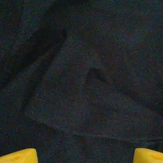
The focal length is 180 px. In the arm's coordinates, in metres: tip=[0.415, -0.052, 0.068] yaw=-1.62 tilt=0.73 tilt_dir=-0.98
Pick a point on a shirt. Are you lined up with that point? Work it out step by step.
Shirt: pixel (136, 42)
Spot straight below the gripper: (49, 137)
Offset right in the image ~ 0.092 m
Offset up in the image ~ 0.082 m
Image right, in the arm's axes = (cos(yaw), sin(yaw)) = (cos(-1.62), sin(-1.62)) = (-0.049, -0.999)
Image up, in the arm's axes = (-sin(yaw), cos(yaw)) = (0.999, -0.049)
Move = offset right * image right + offset up * image up = 0.092 * (-0.049, -0.999) + 0.082 * (0.999, -0.049) = (0.077, -0.096) m
Target = tip + move = (0.415, -0.052) + (0.077, -0.096) = (0.492, -0.148) m
Distance to move = sqrt(0.077**2 + (-0.096)**2) = 0.123 m
Lined up (within 0.02 m)? 0.123 >= 0.02, so no
